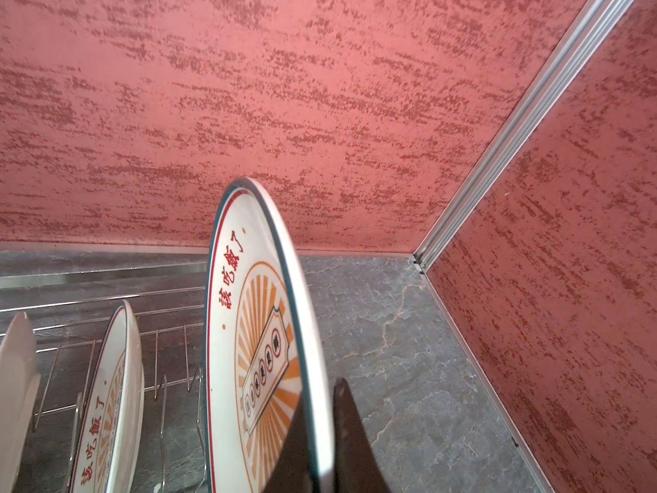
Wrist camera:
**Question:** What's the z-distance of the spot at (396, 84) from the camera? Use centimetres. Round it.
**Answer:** 37 centimetres

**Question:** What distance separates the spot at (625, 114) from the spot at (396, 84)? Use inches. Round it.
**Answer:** 11 inches

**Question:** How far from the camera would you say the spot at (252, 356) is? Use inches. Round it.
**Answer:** 6 inches

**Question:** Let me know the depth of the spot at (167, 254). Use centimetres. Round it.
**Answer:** 43 centimetres

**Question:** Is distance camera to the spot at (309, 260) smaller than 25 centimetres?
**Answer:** nope

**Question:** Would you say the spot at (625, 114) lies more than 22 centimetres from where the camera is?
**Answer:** yep

